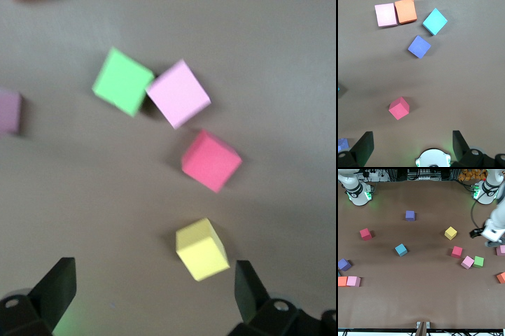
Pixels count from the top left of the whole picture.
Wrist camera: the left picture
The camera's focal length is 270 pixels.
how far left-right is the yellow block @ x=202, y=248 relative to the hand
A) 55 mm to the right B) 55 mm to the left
A) 55 mm to the right

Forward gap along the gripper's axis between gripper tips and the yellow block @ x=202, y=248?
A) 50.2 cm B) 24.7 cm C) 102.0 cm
B) 24.7 cm

